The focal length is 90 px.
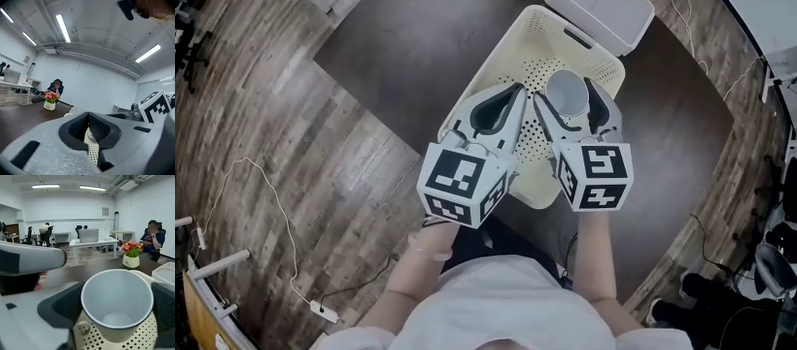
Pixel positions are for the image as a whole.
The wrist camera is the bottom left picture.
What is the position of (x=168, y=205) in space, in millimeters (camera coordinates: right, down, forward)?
(2288, -1592, 1415)

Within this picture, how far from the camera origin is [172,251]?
172.9cm

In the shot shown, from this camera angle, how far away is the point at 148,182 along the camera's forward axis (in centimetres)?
175.7

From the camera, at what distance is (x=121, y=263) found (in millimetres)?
638

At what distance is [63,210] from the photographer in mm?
4533

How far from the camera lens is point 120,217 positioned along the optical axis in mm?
4243

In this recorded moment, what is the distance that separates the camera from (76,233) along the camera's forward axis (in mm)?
5174

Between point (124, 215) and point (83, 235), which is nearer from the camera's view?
point (83, 235)

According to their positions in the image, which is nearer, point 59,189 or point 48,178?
point 48,178

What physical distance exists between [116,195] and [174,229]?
445.7 cm

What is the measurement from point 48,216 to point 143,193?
5.046 metres

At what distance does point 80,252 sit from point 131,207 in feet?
10.355

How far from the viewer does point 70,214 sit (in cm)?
467.8

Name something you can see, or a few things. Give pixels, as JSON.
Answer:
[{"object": "cup", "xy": [117, 304]}]

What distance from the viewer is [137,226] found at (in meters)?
3.050

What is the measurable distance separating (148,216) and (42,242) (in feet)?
12.716

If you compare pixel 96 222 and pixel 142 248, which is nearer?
pixel 142 248

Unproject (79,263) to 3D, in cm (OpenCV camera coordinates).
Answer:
(-23.7, 3.6, 267.7)
